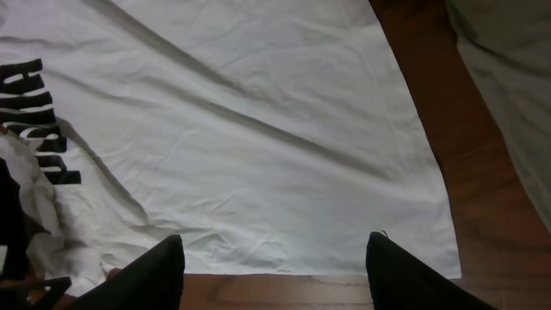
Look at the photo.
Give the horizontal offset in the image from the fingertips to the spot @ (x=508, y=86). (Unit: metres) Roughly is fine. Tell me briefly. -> From here, 0.19 m right.
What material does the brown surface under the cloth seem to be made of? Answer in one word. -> Wood
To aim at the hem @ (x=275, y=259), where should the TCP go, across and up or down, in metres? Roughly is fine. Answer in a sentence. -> Adjust 0.00 m right and 0.17 m down.
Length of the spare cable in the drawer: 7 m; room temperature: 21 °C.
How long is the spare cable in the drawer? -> 7 m
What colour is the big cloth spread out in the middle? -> The big cloth is white.
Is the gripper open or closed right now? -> The gripper is open.
